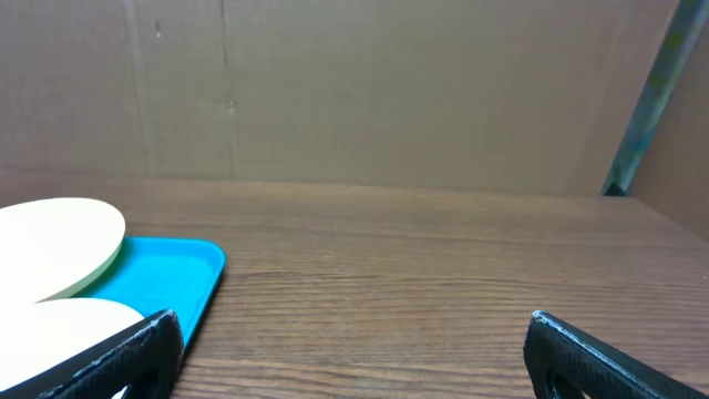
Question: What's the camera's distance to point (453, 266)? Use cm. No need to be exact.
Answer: Looks like 43 cm.

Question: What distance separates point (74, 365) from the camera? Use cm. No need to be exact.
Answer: The camera is 6 cm from point (74, 365).

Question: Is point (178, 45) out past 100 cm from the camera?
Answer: Nope

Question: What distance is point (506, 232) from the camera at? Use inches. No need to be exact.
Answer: I'd estimate 20 in.

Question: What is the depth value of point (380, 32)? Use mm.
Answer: That's 537 mm.

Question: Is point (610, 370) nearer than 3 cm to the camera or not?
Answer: Nope

